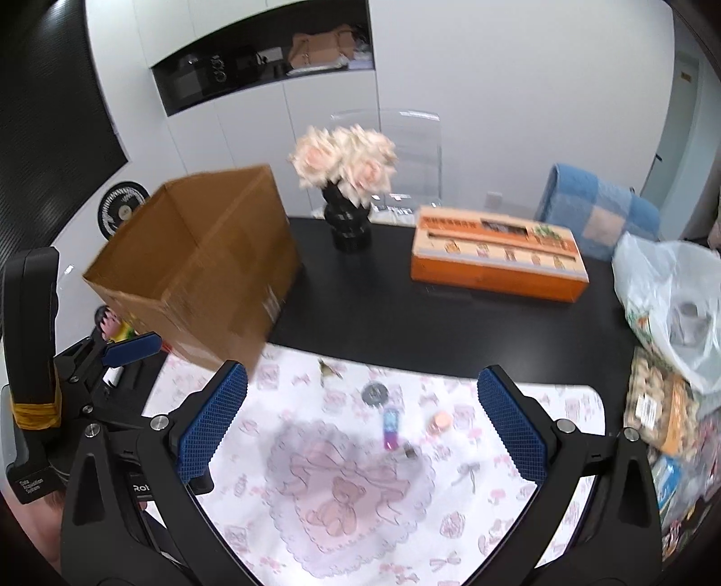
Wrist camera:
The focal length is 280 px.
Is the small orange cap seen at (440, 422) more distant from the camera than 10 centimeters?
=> yes
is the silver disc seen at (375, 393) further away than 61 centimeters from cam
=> no
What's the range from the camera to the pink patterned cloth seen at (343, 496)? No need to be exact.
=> about 29 centimeters
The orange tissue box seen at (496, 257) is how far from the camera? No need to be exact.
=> about 43 centimeters
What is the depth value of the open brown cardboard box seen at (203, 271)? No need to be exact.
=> about 28 centimeters
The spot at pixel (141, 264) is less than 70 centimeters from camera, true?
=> yes
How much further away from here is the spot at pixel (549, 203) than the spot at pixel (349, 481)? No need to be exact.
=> about 30 centimeters
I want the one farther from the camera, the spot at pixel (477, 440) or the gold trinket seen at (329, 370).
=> the gold trinket seen at (329, 370)
